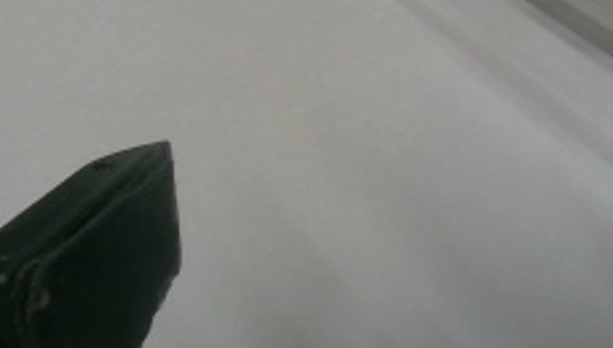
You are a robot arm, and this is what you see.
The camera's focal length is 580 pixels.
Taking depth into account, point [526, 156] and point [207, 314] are 10.4 centimeters apart.
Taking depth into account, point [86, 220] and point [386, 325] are 9.8 centimeters apart.
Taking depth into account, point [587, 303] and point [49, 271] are 13.2 centimeters apart.
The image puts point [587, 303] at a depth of 14.7 centimeters.
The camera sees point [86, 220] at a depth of 7.3 centimeters.
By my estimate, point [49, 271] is 6.5 centimeters from the camera.
